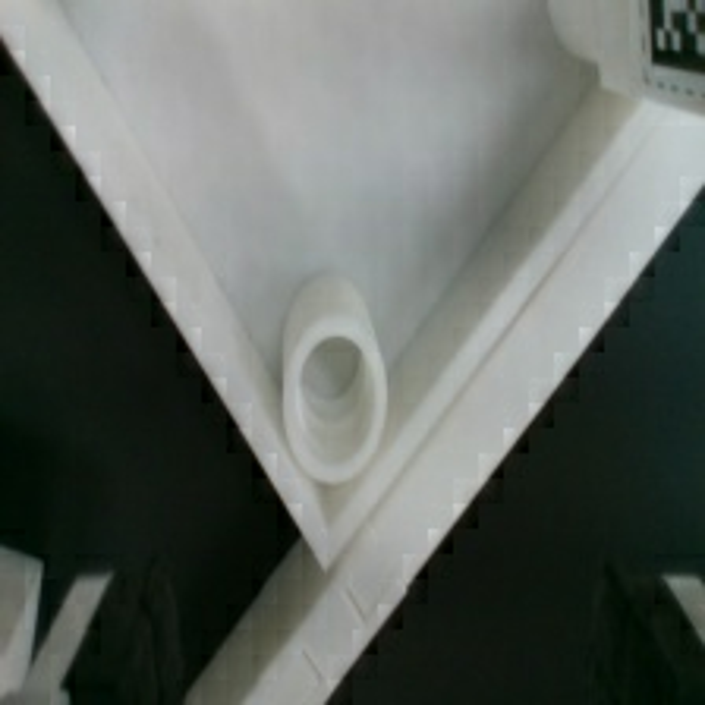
Question: How far off is pixel <259, 177> from pixel <511, 520>? I need it in cm. A rough figure will do.
Answer: roughly 13 cm

Question: need distance pixel <646, 511> to pixel <675, 360>
I need it in cm. A rough figure will do.
Answer: It comes to 4 cm.

Question: Could you estimate how far pixel <379, 29> is from the camera? I need it in cm. A rough figure will do.
Answer: It's roughly 16 cm from the lens.

Question: From where this photo was taken, how far away is pixel <127, 310>? I need it in cm. A rough figure will do.
Answer: Roughly 17 cm.

Question: At what distance from the camera does pixel <259, 177> appear? I need it in cm. A rough figure will do.
Answer: 17 cm or so.

Question: does the camera sit more than 10 cm from pixel <646, 511>
Reply YES or NO.
Answer: YES

Question: Find the depth of pixel <549, 448>. I need it in cm. A rough figure will do.
Answer: About 20 cm.

